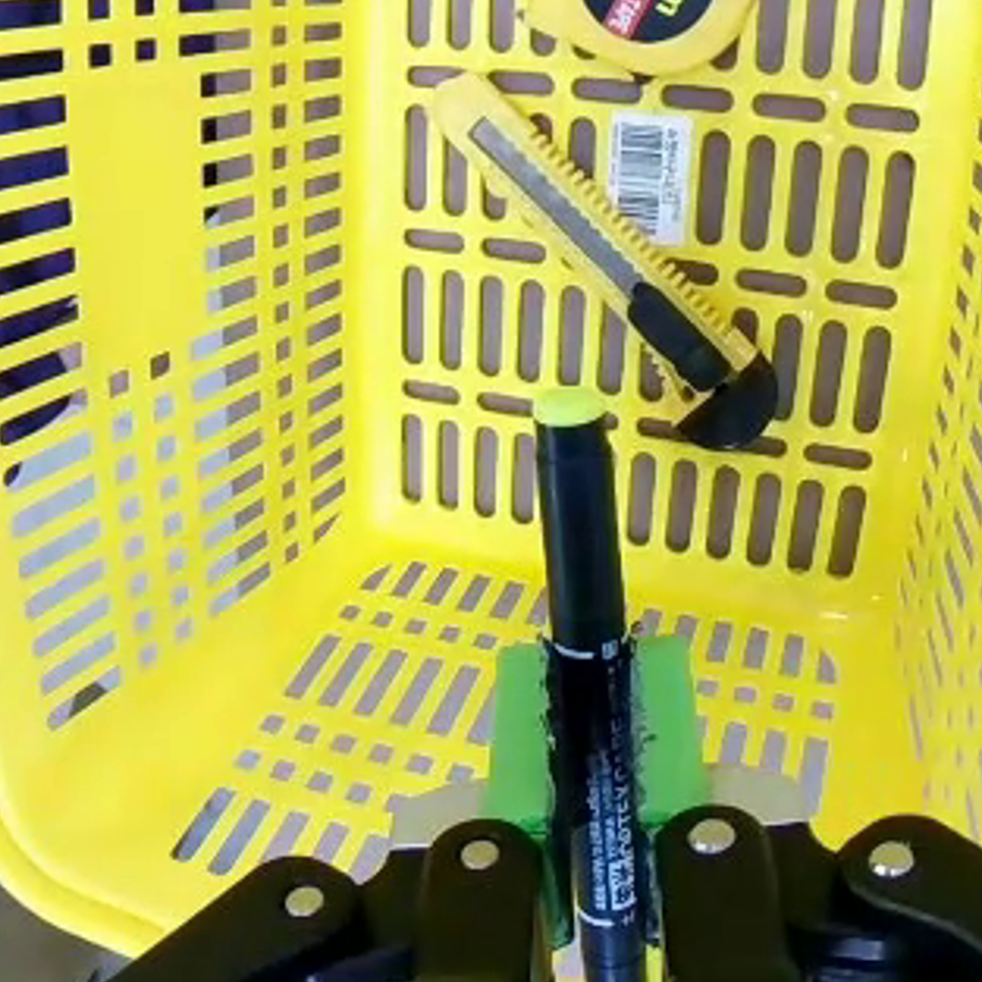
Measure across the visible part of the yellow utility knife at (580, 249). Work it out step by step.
Physical size ~ 14.5 cm
Opposite edges: (434, 101), (761, 434)
Size in the image = sqrt((761 - 434)**2 + (434 - 101)**2) = 467 px
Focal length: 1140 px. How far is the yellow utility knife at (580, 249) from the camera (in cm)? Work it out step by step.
Distance from the camera = focal length * physical size / size in the image = 1140 * 14.5 / 467 = 35.4 cm
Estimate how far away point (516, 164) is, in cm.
34.0
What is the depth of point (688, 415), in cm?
35.2
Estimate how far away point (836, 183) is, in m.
0.323
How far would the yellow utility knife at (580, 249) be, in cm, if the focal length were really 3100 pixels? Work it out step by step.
Distance from the camera = focal length * physical size / size in the image = 3100 * 14.5 / 467 = 96.3 cm
